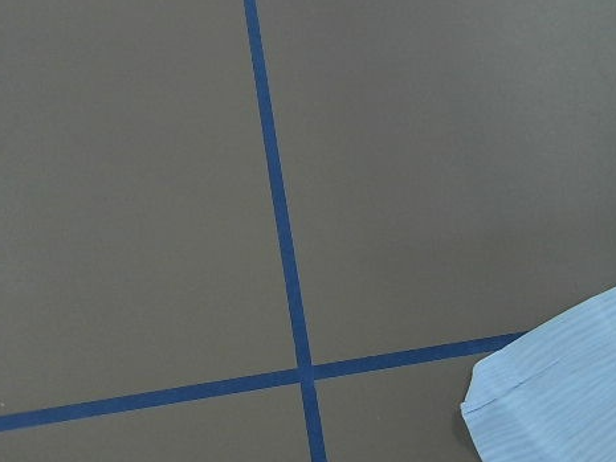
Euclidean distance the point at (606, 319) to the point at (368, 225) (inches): 7.2
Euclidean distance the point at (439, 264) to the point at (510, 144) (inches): 4.6
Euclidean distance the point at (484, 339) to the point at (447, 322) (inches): 1.1
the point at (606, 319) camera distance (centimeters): 43.8
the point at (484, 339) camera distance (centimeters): 43.4
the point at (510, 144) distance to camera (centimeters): 48.5
